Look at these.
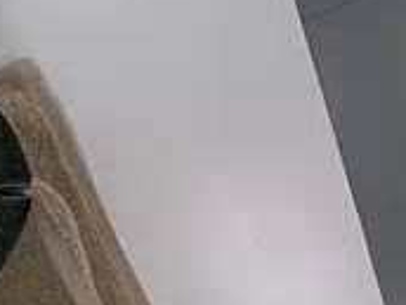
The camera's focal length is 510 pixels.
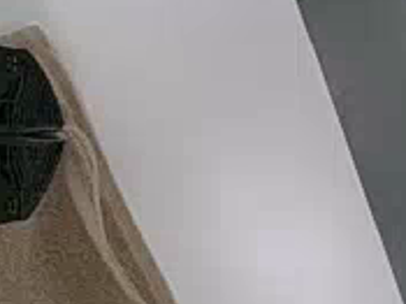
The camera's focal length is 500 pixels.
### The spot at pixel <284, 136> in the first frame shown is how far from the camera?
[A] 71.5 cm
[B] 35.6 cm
[B] 35.6 cm

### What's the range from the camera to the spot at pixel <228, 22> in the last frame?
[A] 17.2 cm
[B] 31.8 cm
[B] 31.8 cm

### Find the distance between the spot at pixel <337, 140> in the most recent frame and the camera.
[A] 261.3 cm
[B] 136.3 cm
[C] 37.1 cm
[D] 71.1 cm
[C] 37.1 cm

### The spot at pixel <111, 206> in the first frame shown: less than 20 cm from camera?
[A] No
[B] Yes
[A] No

